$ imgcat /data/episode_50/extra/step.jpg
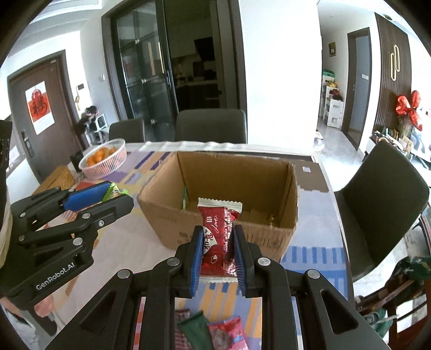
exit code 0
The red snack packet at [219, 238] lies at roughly 10.2 cm from the camera.
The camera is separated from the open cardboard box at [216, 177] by 33.8 cm.
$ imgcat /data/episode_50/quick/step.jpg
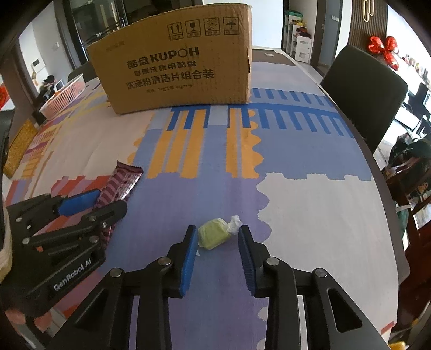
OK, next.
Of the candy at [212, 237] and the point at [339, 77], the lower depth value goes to the candy at [212, 237].
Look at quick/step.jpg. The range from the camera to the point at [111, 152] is 19.3 cm.
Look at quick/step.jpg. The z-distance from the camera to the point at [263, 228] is 12.9 cm.
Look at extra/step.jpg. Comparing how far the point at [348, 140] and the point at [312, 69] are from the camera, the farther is the point at [348, 140].
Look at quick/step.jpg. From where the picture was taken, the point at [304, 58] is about 220.0 cm away.
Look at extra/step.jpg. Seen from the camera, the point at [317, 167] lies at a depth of 49.6 cm.
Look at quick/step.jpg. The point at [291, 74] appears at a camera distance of 28.6 cm.
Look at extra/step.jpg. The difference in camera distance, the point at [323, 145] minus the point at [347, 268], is 136.4 cm.
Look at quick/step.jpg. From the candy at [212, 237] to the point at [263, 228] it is 4.2 cm.
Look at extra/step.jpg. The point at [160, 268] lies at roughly 6.9 cm from the camera.
